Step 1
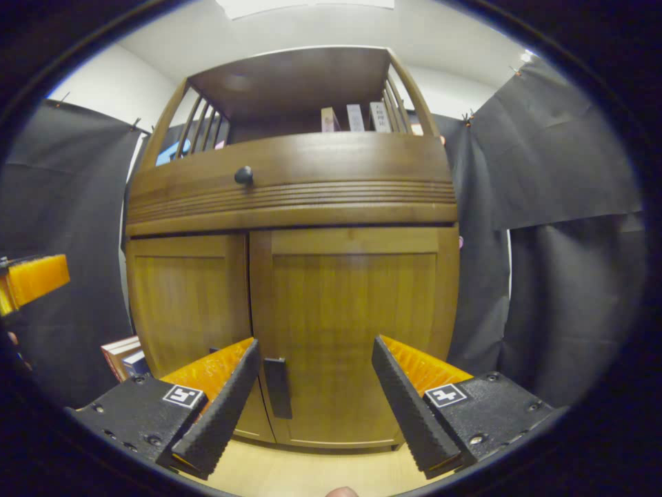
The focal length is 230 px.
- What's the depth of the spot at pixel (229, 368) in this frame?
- 9.7cm.
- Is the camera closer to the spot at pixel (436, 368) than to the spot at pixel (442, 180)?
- Yes.
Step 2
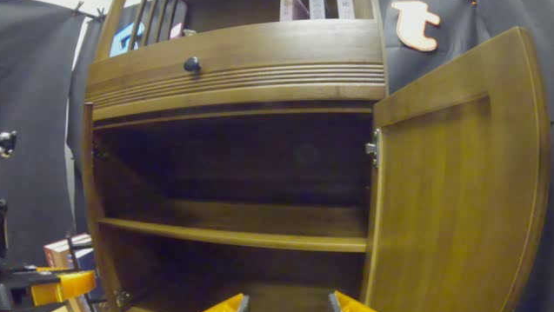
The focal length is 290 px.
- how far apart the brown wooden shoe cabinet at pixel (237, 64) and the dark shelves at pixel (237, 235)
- 30.0cm.
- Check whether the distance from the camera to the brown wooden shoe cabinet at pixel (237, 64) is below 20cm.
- No.
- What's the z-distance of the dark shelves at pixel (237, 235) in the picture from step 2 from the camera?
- 42.7cm.
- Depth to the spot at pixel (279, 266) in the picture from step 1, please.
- 26.2cm.
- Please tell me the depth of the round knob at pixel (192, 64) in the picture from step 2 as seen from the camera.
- 39.6cm.
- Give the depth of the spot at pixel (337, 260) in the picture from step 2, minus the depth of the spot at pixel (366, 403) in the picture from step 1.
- 43.8cm.
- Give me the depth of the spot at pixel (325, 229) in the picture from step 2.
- 45.2cm.
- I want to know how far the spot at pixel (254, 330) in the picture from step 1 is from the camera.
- 26.1cm.
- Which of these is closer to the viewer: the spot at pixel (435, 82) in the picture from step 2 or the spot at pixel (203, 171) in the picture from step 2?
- The spot at pixel (435, 82) in the picture from step 2.
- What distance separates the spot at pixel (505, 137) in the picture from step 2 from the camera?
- 10.0cm.
